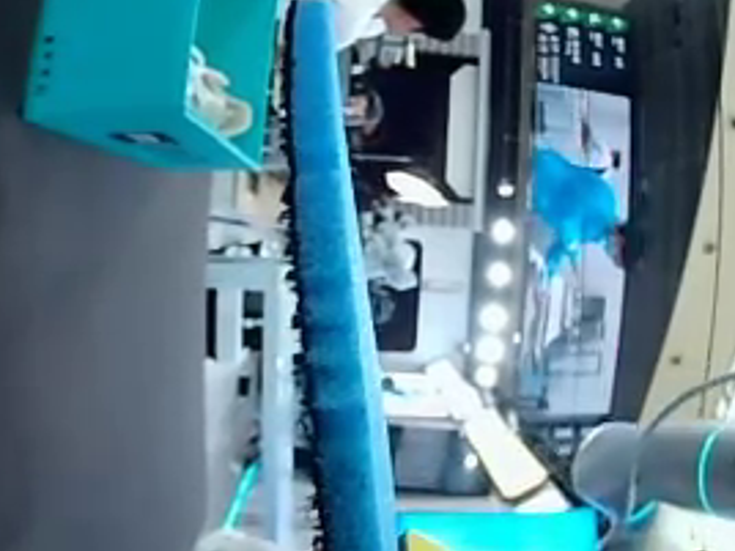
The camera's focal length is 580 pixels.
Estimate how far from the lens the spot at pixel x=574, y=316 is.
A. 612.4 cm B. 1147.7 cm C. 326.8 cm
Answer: A
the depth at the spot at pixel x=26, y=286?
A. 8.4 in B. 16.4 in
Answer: B
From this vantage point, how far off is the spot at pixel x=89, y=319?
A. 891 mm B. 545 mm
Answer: B
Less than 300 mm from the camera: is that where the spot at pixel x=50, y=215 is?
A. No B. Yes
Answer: A
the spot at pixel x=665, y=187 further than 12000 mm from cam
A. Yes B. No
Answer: B
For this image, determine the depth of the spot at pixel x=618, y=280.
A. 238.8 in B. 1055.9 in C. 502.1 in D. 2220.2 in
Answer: A
